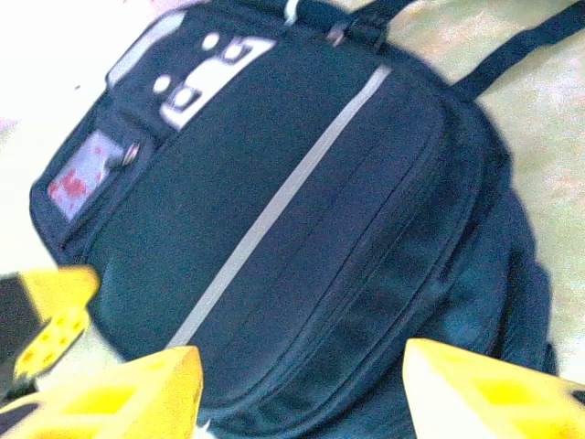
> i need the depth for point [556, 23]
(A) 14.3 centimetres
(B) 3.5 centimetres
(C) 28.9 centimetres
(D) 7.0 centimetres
C
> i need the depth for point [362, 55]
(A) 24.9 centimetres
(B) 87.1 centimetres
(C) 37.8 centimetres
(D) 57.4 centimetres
A
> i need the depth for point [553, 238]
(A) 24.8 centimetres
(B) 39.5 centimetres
A
